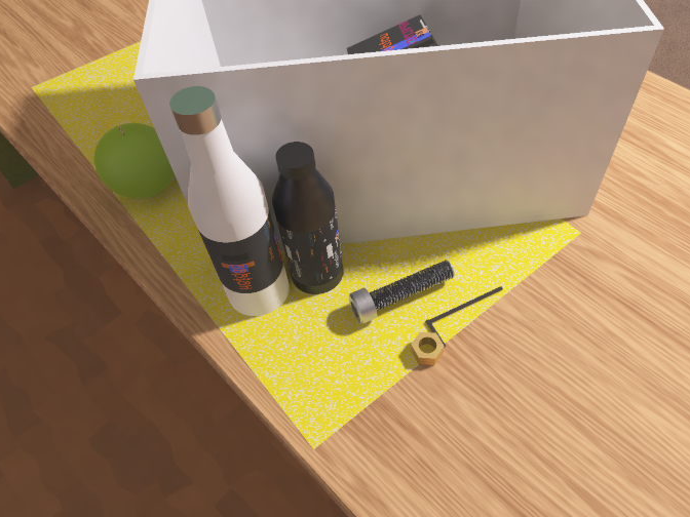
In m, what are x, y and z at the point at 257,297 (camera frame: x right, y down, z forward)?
(-0.080, 0.036, 0.537)

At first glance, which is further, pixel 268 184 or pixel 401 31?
pixel 401 31

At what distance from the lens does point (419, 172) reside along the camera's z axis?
531mm

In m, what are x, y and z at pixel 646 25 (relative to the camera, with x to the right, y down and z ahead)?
(0.238, -0.185, 0.443)

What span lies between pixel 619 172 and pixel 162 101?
48.9cm

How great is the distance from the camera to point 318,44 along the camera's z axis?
747mm

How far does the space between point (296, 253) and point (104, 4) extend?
640 millimetres

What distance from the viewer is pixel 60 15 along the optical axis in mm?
903

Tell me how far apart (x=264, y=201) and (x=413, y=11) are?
0.393m

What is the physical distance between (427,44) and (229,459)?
33.62 inches

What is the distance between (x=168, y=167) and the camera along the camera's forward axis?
2.078 ft

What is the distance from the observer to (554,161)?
535mm

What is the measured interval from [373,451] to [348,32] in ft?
1.698

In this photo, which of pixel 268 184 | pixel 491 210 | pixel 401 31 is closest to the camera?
pixel 268 184

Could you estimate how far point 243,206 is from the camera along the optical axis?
44.9cm

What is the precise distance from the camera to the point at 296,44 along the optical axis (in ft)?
2.444

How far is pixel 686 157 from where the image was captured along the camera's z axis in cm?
64.6

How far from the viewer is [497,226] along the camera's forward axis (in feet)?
1.986

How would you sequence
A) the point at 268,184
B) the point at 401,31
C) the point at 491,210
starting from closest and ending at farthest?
1. the point at 268,184
2. the point at 491,210
3. the point at 401,31

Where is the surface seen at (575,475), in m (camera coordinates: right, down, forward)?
(0.184, 0.173, 0.451)

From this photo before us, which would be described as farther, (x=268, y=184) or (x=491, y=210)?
(x=491, y=210)

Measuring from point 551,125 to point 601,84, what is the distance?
5.2cm
